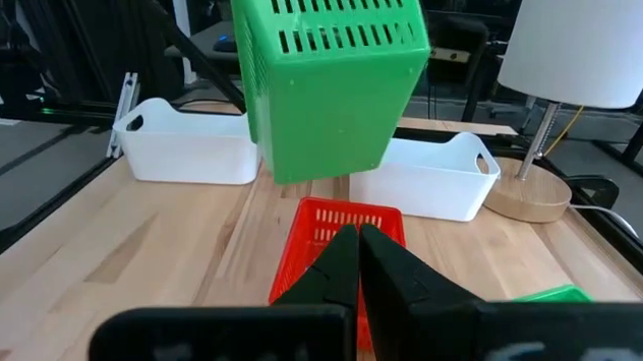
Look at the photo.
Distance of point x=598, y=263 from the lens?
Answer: 39.9 centimeters.
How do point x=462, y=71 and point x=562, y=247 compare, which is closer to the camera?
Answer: Point x=462, y=71.
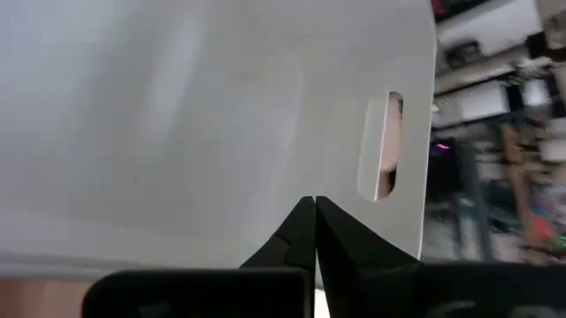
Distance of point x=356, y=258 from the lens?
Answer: 6.2 centimeters.
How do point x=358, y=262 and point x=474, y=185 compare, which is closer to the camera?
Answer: Point x=358, y=262.
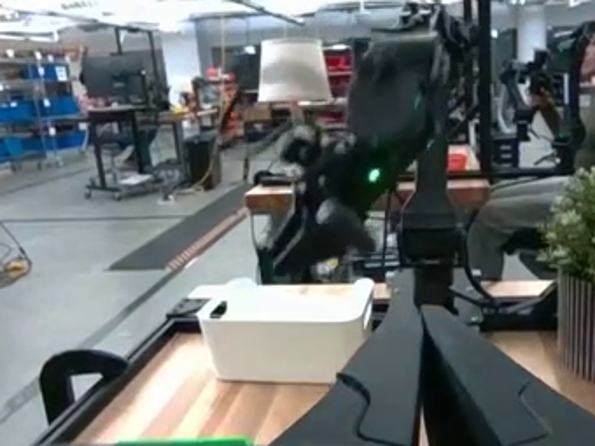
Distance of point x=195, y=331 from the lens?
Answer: 83.4 centimeters.
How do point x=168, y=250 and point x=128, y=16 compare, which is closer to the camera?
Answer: Point x=168, y=250.
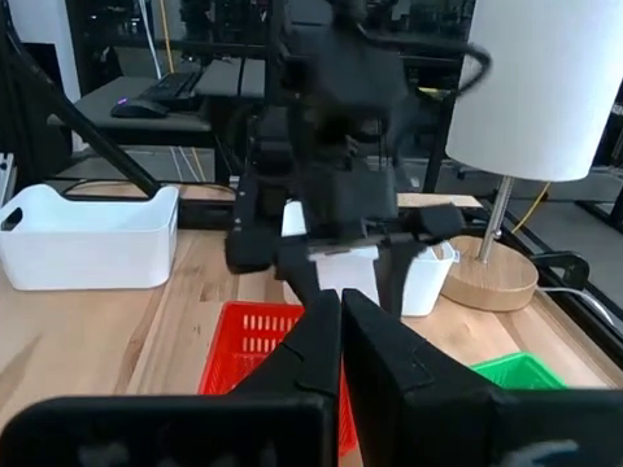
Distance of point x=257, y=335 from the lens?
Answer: 41.2 centimeters.
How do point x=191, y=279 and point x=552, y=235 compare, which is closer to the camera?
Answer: Point x=191, y=279.
